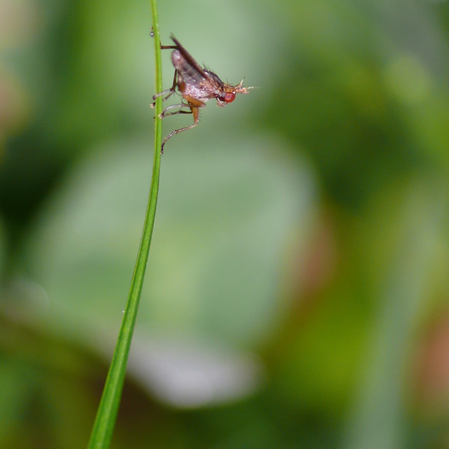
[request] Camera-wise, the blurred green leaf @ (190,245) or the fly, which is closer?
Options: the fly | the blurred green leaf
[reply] the fly
